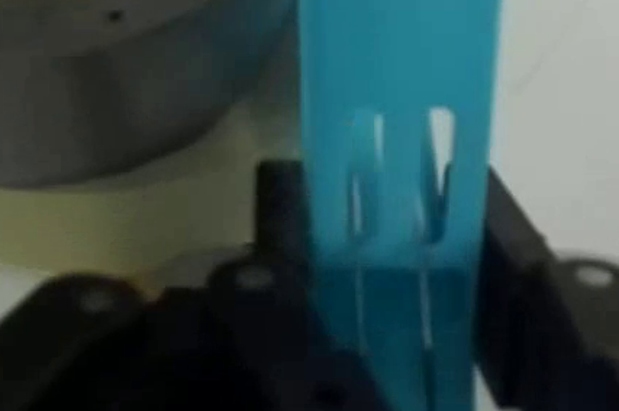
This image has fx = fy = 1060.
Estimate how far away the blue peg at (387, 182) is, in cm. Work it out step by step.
Actual span ≈ 2.4 cm
Edges: (306, 178), (486, 188)
Apparent span = sqrt((486 - 306)^2 + (188 - 178)^2) = 180 px
Distance from the camera = focal length * actual span / apparent span = 1060 * 2.4 / 180 = 14.1 cm
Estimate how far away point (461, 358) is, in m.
0.15
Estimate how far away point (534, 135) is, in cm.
54.2
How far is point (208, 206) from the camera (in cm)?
18.2
